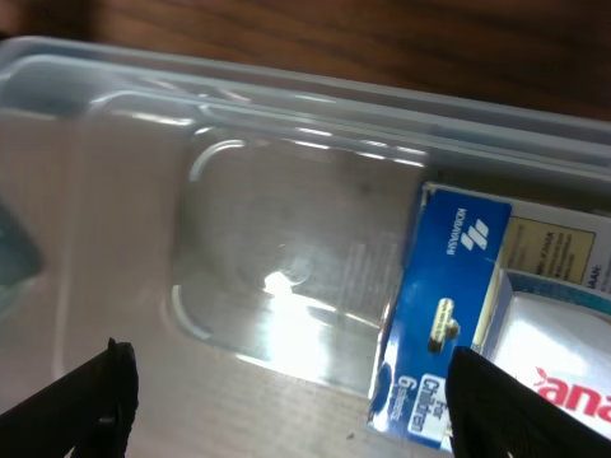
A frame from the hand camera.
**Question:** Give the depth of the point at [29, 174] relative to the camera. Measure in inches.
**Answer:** Around 8.8 inches

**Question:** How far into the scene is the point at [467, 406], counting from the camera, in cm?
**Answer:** Around 8.5 centimeters

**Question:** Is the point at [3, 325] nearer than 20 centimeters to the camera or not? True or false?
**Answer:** False

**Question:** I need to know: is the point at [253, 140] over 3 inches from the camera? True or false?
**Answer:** True

